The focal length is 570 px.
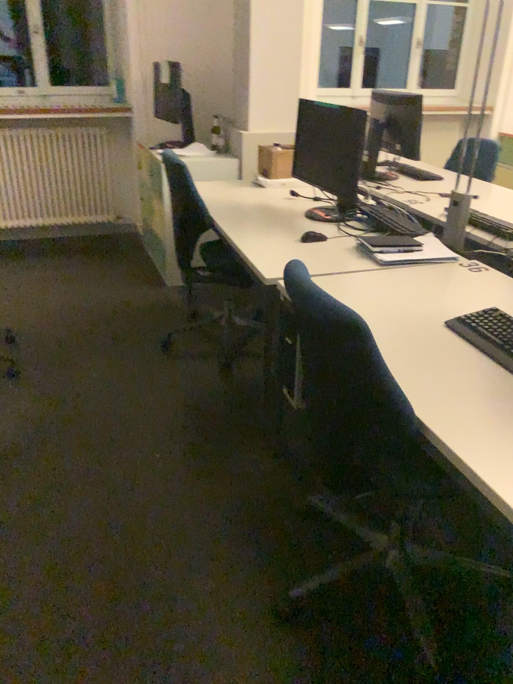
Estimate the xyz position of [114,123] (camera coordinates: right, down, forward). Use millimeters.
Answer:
(-1117, -1683, 4520)

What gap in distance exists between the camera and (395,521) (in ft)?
6.01

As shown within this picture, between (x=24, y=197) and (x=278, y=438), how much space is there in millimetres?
3207

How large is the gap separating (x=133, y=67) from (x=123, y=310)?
6.90 feet

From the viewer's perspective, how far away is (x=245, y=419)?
244 centimetres

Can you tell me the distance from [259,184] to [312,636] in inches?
96.2

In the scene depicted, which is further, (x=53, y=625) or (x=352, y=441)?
(x=53, y=625)

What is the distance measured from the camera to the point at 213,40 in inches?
163

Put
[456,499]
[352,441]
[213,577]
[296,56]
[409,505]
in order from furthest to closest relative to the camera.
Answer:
1. [296,56]
2. [456,499]
3. [409,505]
4. [213,577]
5. [352,441]

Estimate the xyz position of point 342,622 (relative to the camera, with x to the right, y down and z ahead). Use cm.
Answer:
(24, 80, 157)

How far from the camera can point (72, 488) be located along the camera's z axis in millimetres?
2025

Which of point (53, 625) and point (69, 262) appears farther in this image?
point (69, 262)

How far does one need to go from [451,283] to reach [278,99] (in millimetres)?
2143

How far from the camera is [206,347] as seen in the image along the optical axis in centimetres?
301

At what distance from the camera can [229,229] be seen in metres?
2.42

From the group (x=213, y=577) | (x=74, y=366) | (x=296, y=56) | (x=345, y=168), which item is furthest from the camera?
(x=296, y=56)

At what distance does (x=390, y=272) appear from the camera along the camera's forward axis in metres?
2.02

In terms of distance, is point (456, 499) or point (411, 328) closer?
point (411, 328)

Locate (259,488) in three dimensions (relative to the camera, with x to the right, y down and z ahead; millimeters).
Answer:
(14, 562, 2068)

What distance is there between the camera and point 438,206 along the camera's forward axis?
2898mm

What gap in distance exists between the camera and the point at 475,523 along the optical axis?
6.28ft

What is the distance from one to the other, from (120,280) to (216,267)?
129cm

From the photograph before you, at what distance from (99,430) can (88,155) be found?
9.55 feet
